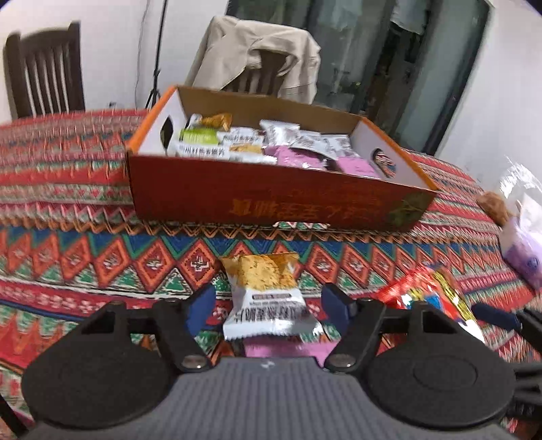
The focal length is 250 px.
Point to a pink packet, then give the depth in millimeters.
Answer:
(280,348), 144 millimeters

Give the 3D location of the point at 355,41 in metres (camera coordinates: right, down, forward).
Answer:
(0.710, -1.518, 1.590)

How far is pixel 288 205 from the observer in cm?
22.4

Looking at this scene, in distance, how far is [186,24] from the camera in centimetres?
109.9

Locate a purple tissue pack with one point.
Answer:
(522, 250)

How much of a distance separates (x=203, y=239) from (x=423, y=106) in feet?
8.31

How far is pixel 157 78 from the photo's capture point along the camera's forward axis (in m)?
1.27

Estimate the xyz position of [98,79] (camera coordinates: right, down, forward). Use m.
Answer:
(-0.784, -0.673, 0.816)

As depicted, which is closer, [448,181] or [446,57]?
[448,181]

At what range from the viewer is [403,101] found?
6.163 ft

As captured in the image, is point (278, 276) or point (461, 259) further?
point (461, 259)

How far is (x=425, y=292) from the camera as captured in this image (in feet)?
0.62

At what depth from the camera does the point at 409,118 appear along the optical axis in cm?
198.2

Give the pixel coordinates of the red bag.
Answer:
(430, 298)

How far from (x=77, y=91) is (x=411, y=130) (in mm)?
2599

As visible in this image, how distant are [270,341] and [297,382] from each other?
0.10 metres

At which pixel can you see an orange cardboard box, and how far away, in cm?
[271, 203], 21.9 cm

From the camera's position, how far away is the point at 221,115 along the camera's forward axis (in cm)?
34.2

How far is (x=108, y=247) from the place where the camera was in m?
0.18

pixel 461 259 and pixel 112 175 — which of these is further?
pixel 461 259

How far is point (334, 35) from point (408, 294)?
7.110 ft
